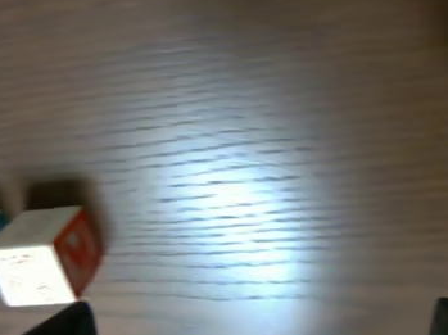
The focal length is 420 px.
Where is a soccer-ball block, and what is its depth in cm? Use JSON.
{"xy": [44, 254], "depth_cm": 15.9}
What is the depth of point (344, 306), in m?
0.197
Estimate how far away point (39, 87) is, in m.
0.160
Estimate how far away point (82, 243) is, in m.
0.178
